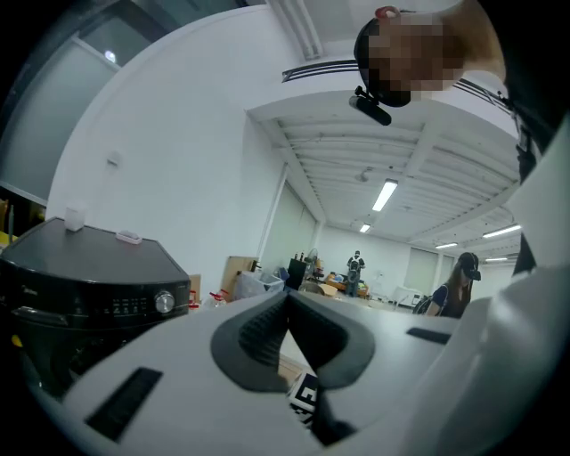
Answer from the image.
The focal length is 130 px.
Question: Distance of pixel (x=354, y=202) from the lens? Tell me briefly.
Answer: Pixel (x=354, y=202) sits 3263 mm from the camera.

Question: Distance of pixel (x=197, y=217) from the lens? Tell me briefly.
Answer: Pixel (x=197, y=217) sits 1072 mm from the camera.

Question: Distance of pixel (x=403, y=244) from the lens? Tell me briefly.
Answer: Pixel (x=403, y=244) sits 4512 mm from the camera.

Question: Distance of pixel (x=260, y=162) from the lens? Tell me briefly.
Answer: Pixel (x=260, y=162) sits 1626 mm from the camera.

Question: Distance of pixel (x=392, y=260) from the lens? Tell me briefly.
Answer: Pixel (x=392, y=260) sits 4554 mm from the camera.

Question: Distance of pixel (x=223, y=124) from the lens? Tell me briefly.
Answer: Pixel (x=223, y=124) sits 1023 mm from the camera.

